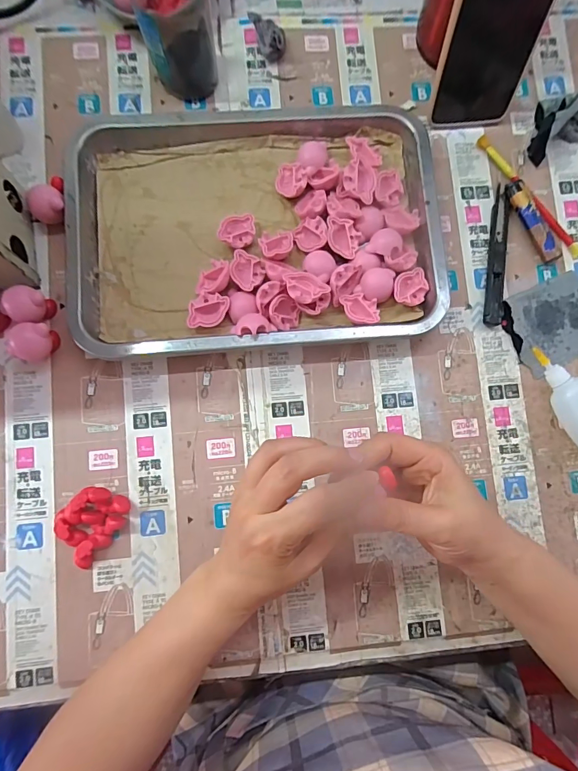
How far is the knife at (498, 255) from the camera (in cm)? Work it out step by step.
Edges: (501, 184), (491, 328)
Actual span across the view ≈ 13.2 cm
Span in pixels = √((501 - 491)² + (328 - 184)²) = 144 px
Focal length ≈ 410 px
Distance from the camera = focal length · actual span / span in pixels = 410 · 13.2 / 144 = 37.6 cm
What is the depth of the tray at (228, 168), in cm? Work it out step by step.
Edges: (64, 243), (438, 213)
Actual span across the view ≈ 32.4 cm
Span in pixels = √((438 - 64)² + (243 - 213)²) = 375 px
Distance from the camera = focal length · actual span / span in pixels = 410 · 32.4 / 375 = 35.4 cm
